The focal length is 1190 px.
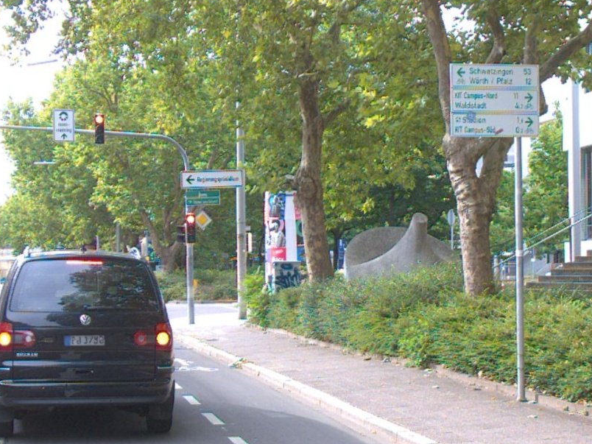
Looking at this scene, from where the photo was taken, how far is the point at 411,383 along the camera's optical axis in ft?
49.6

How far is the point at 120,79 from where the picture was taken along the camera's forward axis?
59006 millimetres

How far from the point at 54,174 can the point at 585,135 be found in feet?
142

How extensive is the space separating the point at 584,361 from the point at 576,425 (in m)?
1.53

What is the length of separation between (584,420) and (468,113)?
11.5 ft

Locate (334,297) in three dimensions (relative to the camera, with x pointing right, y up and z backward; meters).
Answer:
(0.70, -1.30, -21.54)

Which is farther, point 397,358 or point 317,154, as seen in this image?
point 317,154

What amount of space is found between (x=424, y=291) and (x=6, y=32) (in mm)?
13758

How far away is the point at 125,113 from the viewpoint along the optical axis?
56.7 metres

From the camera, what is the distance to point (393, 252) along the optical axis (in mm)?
23206

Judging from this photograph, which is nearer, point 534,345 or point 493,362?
point 534,345

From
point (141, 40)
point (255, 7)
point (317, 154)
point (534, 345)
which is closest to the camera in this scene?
point (534, 345)

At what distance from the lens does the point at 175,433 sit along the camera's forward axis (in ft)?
38.1

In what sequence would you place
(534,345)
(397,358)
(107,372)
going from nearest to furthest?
(107,372)
(534,345)
(397,358)

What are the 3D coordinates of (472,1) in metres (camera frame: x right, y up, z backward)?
(2.38, 2.83, -16.08)

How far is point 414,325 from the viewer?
56.4 feet

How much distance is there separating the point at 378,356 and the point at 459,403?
598 centimetres

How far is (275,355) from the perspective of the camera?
69.5 ft

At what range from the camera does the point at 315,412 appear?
44.2ft

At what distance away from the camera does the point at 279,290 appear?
106 feet

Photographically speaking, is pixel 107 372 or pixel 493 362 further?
pixel 493 362

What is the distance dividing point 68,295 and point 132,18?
2216 centimetres

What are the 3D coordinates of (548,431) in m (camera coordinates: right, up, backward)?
(2.27, -1.79, -10.55)
